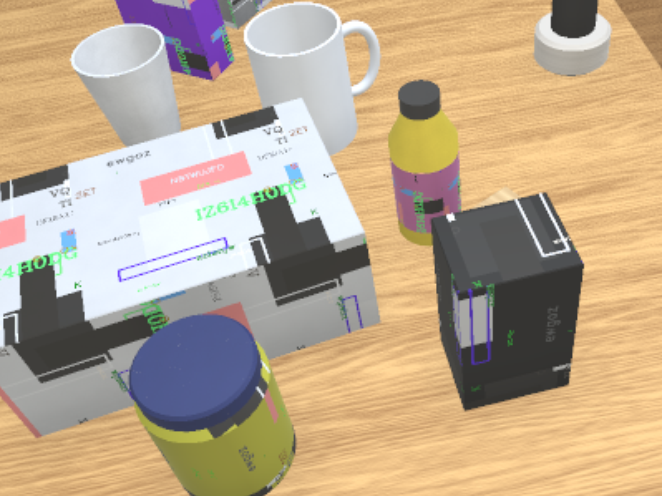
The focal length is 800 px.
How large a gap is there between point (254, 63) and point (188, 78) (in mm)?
193

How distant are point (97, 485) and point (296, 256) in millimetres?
204

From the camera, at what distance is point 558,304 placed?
467 mm

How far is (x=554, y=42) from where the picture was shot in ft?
2.47

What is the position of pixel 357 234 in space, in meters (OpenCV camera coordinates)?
(0.018, -0.009, 0.527)

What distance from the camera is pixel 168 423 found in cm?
44.3

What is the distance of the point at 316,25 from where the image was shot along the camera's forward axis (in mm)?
727

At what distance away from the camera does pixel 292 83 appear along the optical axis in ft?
2.23

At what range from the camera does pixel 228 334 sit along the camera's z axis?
18.62 inches

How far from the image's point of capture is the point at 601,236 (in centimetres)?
62.3

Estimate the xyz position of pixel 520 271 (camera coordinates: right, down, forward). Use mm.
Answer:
(108, 13, 447)

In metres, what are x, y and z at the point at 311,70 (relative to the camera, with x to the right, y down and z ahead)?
(-0.016, -0.148, 0.673)

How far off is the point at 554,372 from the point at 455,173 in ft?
0.56

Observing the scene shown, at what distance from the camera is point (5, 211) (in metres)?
0.59

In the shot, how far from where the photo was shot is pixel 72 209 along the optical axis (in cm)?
58.6
